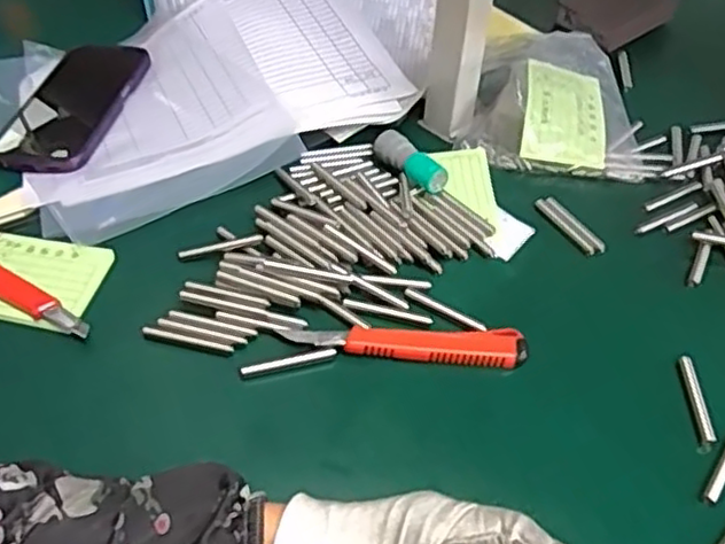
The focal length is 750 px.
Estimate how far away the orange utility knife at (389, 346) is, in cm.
45.9
